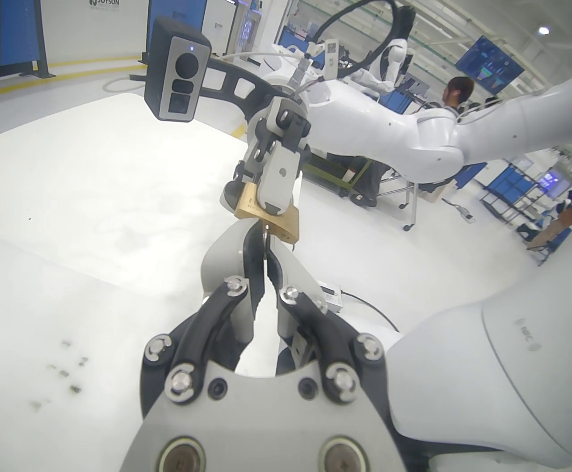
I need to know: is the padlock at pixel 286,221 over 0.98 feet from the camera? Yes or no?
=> No.
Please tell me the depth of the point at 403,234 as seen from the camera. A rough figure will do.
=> 7 feet.
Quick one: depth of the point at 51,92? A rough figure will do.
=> 5 feet.
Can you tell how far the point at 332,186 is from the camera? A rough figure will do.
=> 8 feet.
